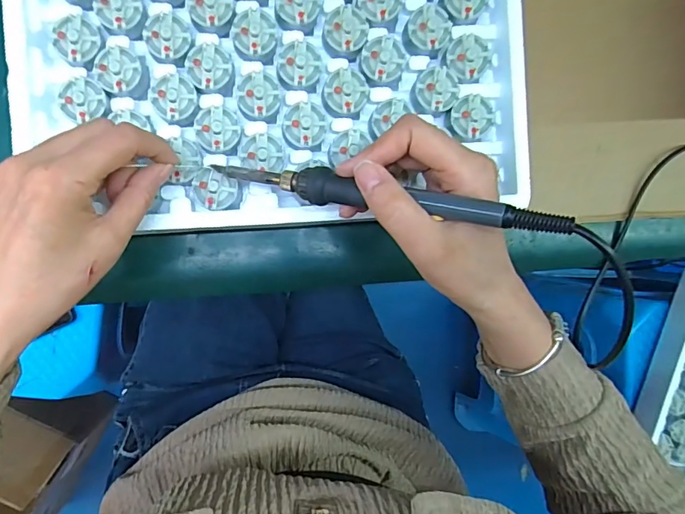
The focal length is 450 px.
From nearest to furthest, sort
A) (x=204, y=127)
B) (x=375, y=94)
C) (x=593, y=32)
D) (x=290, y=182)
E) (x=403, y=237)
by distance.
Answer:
(x=403, y=237), (x=290, y=182), (x=204, y=127), (x=375, y=94), (x=593, y=32)

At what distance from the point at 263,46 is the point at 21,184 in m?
0.180

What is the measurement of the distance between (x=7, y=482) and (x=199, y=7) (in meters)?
0.789

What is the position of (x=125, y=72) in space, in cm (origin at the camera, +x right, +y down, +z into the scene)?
(-14.7, -12.5, 29.4)

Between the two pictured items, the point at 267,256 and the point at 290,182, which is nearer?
the point at 290,182

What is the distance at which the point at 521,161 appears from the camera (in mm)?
323

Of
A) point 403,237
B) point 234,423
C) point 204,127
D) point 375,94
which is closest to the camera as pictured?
point 403,237

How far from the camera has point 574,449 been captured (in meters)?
0.308

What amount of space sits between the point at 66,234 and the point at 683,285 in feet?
2.459

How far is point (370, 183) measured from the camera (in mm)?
240

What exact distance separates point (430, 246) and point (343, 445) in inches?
7.94

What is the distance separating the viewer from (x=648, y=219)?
1.276ft

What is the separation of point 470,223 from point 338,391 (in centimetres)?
26.5

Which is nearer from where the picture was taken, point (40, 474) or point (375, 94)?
point (375, 94)

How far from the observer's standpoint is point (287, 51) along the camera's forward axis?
0.310 m

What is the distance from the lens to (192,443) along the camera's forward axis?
14.30 inches

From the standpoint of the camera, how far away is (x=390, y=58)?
31.7 centimetres

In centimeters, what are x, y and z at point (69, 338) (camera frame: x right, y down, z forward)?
(-36.1, 10.8, 57.1)

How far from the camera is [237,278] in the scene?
35.6cm

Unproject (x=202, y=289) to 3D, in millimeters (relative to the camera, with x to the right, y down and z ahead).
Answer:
(-113, 26, 356)

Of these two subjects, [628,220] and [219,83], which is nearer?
[219,83]

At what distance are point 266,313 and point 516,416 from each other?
0.266 m

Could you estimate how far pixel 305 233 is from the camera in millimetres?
355
